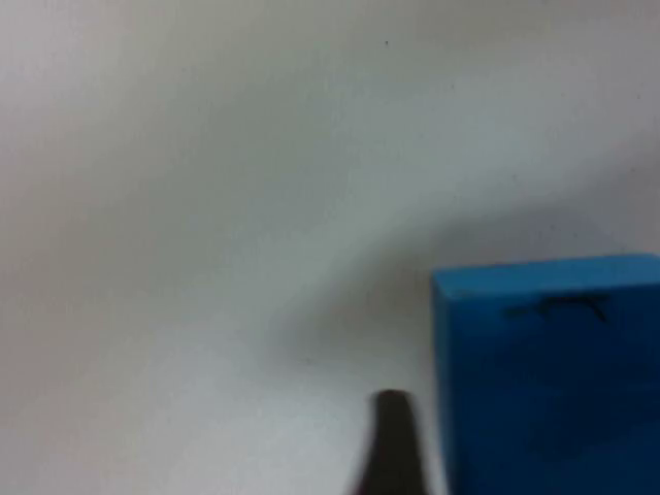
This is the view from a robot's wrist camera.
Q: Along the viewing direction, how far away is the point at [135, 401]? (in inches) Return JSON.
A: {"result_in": 6.7}
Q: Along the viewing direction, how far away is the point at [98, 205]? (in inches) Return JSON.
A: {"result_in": 6.6}
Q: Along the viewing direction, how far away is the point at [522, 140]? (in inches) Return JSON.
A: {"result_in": 6.2}
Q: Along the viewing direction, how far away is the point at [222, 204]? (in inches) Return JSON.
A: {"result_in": 6.5}
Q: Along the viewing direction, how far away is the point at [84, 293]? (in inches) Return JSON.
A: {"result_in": 6.7}
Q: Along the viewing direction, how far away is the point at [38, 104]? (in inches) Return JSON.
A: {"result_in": 6.6}
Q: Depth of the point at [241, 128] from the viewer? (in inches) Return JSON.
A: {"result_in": 6.4}
